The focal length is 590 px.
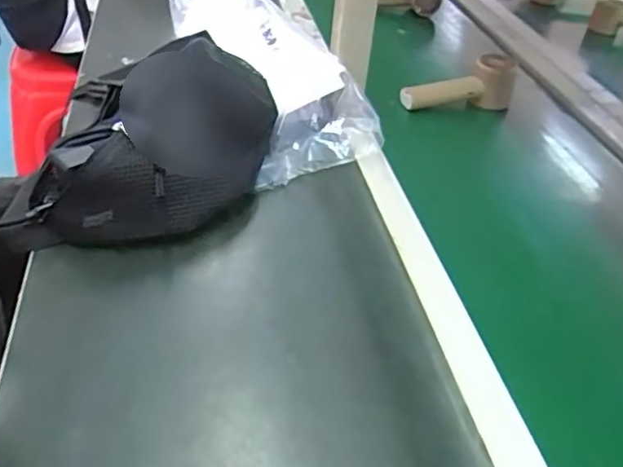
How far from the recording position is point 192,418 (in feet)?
1.301

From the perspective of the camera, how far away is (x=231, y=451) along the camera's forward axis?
14.98 inches

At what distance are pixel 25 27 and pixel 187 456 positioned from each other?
124.1 cm

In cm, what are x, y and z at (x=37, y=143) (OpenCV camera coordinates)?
(-62.7, -20.9, 141.1)

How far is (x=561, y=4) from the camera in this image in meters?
1.194

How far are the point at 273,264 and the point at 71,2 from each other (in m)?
0.963

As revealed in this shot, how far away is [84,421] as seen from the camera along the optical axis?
1.282ft

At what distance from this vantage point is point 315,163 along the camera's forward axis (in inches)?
24.36

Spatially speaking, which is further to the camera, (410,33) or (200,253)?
(410,33)

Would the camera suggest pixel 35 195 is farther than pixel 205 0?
No

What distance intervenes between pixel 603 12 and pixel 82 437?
3.576 feet

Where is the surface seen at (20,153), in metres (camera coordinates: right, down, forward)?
(-0.677, -0.187, 1.436)

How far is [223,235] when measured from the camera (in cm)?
55.5

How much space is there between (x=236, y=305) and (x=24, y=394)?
156mm

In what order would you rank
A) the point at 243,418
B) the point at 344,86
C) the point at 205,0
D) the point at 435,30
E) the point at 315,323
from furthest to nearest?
1. the point at 435,30
2. the point at 205,0
3. the point at 344,86
4. the point at 315,323
5. the point at 243,418

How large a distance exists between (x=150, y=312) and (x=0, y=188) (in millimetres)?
439

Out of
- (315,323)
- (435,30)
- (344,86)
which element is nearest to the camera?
(315,323)

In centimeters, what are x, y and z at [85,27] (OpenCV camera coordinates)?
(-46.1, -42.2, 124.3)

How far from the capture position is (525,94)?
0.844 metres

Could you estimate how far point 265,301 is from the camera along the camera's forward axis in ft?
1.592

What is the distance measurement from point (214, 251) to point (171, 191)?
0.213 feet

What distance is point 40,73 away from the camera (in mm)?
1342
